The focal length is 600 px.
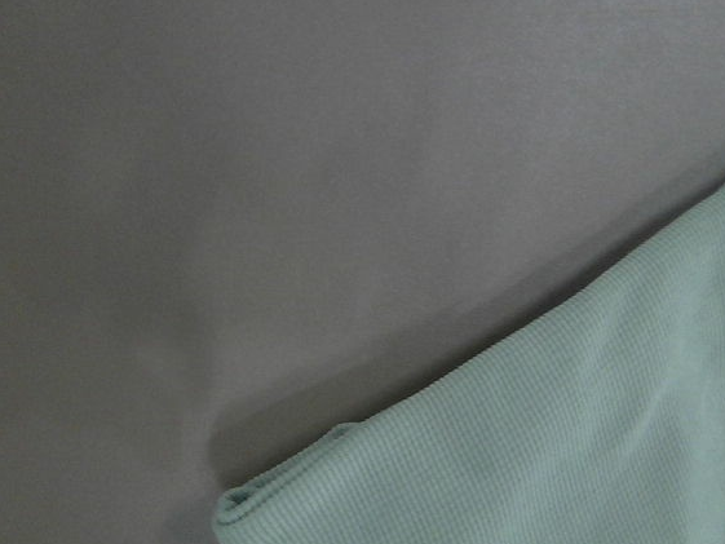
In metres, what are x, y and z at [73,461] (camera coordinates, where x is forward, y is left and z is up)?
(0.177, 0.085, -0.056)

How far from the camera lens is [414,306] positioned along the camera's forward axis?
0.20m

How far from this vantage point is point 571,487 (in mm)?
215

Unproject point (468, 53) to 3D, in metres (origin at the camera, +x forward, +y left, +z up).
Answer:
(0.196, -0.035, 0.072)

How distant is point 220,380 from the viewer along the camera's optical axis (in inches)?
7.29

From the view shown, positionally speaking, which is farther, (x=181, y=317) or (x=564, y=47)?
(x=564, y=47)

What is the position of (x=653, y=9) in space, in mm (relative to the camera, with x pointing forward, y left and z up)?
(210, -103, 93)

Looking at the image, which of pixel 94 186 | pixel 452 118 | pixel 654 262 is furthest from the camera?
pixel 654 262

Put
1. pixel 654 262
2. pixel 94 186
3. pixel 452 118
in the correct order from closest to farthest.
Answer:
1. pixel 94 186
2. pixel 452 118
3. pixel 654 262

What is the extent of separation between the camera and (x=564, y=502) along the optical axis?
0.21m

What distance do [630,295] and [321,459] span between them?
124 mm

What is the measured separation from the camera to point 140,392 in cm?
18.0

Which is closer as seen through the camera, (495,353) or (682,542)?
(495,353)

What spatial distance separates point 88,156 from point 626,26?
18.2cm

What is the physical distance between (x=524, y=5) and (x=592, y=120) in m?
0.05

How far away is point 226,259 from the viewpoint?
184 millimetres

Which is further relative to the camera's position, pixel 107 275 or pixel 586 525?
pixel 586 525

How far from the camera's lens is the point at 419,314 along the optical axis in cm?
19.9

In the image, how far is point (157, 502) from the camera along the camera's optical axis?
183 millimetres

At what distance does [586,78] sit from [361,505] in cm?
16.1

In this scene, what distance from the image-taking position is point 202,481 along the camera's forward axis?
0.18 m

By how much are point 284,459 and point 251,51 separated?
5.00 inches

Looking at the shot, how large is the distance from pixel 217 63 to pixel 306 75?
0.088ft
